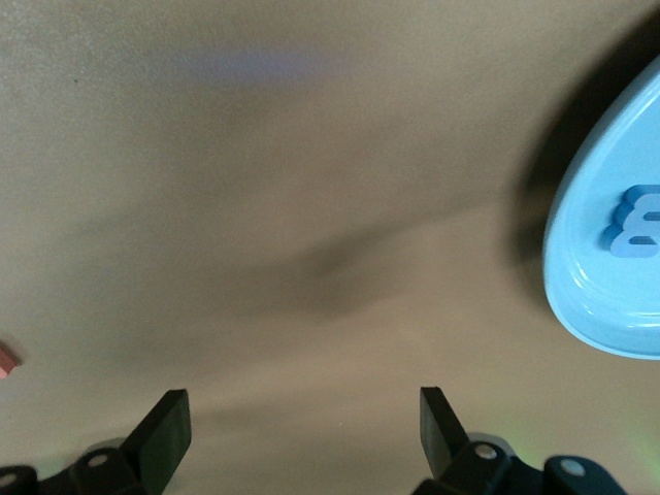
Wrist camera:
**Looking across the image horizontally, which side of the sky blue plate at [608, 299] are the gripper fingers on?**
left

**To get to the blue letter at [636, 222], what vertical direction in the photo does the sky blue plate at [608, 299] need to move in?**
up

**Say right or left: where is the blue letter at [636, 222] relative to the gripper jaws in the photo?**
right

**Along the gripper's pointing axis, does a displacement of 3 cm leave the fingertips short of the plane level with the sky blue plate at [608, 299]?**
yes

